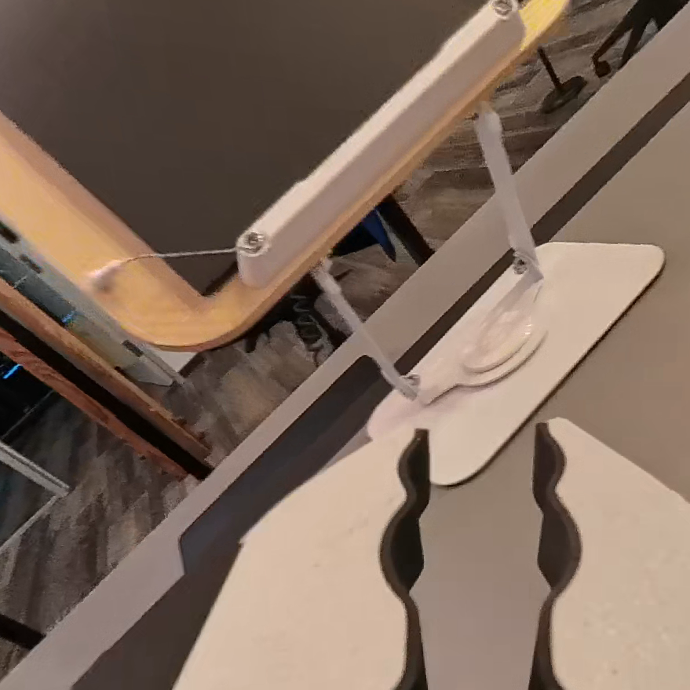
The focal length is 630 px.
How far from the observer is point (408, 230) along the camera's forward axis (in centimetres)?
222.9

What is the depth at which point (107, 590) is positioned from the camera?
658mm

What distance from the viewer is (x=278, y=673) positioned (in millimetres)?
70

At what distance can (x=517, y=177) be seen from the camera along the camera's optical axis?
725mm

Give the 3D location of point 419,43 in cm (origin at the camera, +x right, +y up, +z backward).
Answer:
(4.8, 16.4, -39.6)

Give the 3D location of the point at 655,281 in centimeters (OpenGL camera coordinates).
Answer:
(20.8, 4.4, -40.6)

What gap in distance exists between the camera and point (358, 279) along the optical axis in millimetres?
3340

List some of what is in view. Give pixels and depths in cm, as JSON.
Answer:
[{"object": "white stand", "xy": [526, 347], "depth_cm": 43.9}]

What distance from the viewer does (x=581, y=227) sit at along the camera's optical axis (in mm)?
537

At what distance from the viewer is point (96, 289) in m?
0.385

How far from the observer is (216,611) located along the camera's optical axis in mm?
81
